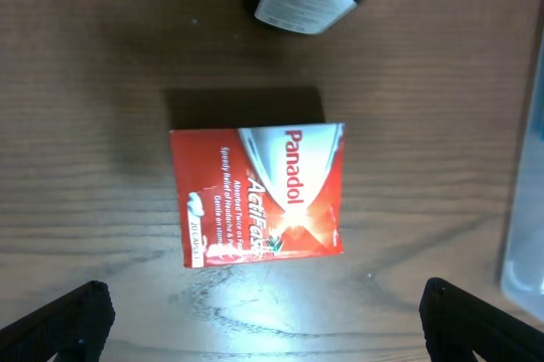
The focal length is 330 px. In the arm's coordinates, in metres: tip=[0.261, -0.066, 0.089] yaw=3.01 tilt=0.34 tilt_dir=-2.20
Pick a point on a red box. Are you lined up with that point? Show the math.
Red box: pixel (259, 174)
Going straight down, the gripper lands at: (232, 226)
Gap right in the picture ≈ 0.014 m
Gap up in the picture ≈ 0.026 m
Picture right, in the arm's axes = (cos(yaw), sin(yaw)) = (cos(3.01), sin(3.01)) = (-0.991, 0.131)
Picture up, in the arm's axes = (-sin(yaw), cos(yaw)) = (-0.131, -0.991)
Move = gap right × picture right + gap up × picture up = 0.014 × (-0.991, 0.131) + 0.026 × (-0.131, -0.991) = (-0.017, -0.024) m
Goal = tip + move = (0.261, -0.066) + (-0.017, -0.024) = (0.244, -0.090) m
Distance to move = √((-0.017)² + (-0.024)²) = 0.029 m
Lined up (within 0.02 m)? 0.029 ≥ 0.02, so no
